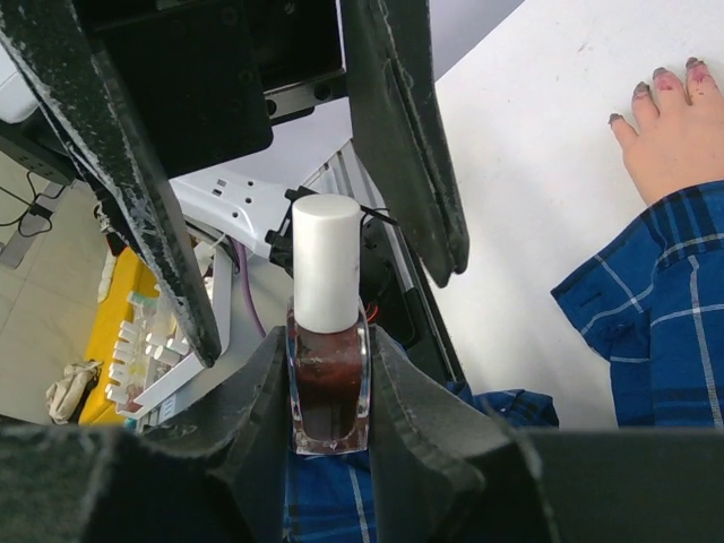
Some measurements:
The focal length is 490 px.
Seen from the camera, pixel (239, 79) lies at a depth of 15 cm.
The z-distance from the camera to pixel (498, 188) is 50 cm.
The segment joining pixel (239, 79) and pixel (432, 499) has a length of 13 cm.
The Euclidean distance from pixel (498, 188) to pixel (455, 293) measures 12 cm.
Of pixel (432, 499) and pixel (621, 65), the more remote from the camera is pixel (621, 65).
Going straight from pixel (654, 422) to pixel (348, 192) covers 49 cm.
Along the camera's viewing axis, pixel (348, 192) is 70 cm out.
